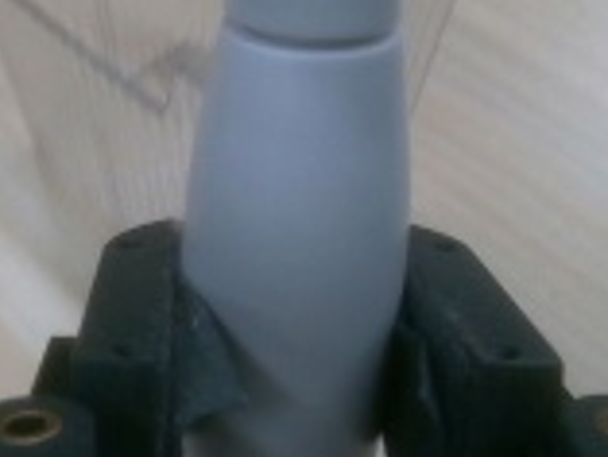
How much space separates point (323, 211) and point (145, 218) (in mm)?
165

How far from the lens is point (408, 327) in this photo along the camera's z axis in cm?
9.2

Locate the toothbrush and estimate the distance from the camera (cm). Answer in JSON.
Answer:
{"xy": [296, 183], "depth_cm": 8.1}

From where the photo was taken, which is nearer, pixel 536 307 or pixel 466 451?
pixel 466 451

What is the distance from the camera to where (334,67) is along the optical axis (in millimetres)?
79

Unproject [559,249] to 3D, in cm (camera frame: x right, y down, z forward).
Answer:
(8.1, 0.7, 28.3)

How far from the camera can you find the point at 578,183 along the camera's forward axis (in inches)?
11.80

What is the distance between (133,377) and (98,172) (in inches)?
7.14

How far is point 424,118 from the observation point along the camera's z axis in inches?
12.20

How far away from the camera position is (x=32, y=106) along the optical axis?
25.2cm

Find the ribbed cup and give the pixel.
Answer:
(98, 40)

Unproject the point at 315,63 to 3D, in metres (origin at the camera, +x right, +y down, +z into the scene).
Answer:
(0.001, -0.015, 0.079)

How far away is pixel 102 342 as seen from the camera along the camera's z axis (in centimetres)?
7.4

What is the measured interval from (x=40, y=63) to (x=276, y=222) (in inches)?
6.37

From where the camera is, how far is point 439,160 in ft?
0.984

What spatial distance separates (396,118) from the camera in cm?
8.4

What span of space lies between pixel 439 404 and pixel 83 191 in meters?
0.207

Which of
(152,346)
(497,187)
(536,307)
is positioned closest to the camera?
(152,346)
